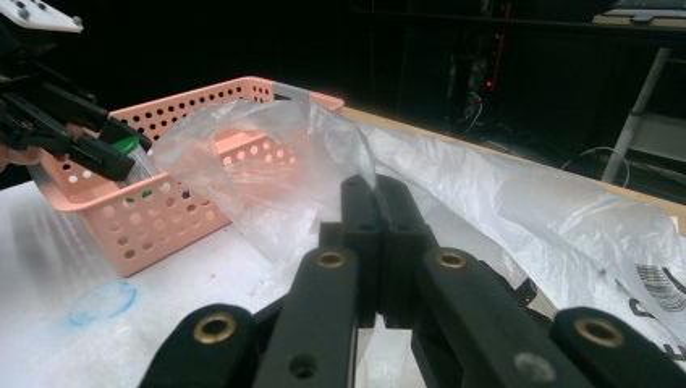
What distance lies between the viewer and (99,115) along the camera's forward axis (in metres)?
0.300

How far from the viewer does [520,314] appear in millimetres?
57

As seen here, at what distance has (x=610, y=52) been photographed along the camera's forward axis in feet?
4.323

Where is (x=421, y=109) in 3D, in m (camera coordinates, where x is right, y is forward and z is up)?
(0.374, 1.664, 0.401)

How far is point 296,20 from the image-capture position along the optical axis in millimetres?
1445

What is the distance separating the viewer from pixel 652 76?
1.204 m

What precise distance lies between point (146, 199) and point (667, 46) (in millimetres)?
1037

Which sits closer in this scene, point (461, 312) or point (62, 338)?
point (461, 312)

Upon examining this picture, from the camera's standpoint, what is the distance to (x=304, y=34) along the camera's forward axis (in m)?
1.472

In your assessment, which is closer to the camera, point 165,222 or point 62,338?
point 62,338

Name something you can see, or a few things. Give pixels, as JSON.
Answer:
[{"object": "clear bag", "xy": [267, 162]}]

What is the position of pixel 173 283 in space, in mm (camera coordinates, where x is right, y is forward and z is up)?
(-142, 296, -76)

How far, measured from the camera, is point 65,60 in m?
0.924

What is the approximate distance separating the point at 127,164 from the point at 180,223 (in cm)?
7.1

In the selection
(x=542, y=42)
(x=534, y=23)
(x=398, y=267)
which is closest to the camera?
(x=398, y=267)

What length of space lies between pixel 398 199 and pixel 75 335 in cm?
28.6

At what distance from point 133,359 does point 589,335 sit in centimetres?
27.2

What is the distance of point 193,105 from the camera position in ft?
1.613
